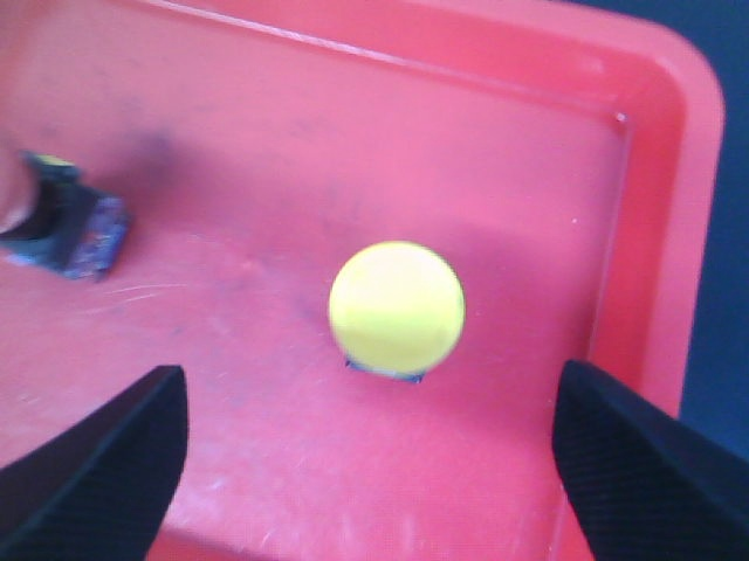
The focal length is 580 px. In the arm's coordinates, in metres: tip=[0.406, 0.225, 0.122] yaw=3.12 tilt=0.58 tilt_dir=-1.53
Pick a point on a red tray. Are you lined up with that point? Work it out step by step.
Red tray: at (655, 175)
Spot straight below the gripper: (377, 397)
Gap right in the image ≈ 0.112 m
Gap up in the image ≈ 0.090 m
Image right, in the arm's axes = (cos(yaw), sin(yaw)) = (cos(3.12), sin(3.12)) = (-1.000, 0.022)
Image up, in the arm's axes = (-sin(yaw), cos(yaw)) = (-0.022, -1.000)
Move = gap right · image right + gap up · image up = 0.112 · (-1.000, 0.022) + 0.090 · (-0.022, -1.000) = (-0.114, -0.088) m
Target = tip + move = (0.406, 0.225) + (-0.114, -0.088) = (0.292, 0.137) m
Distance to move = √((-0.114)² + (-0.088)²) = 0.144 m
Lined up (within 0.02 m)? 0.144 ≥ 0.02, so no
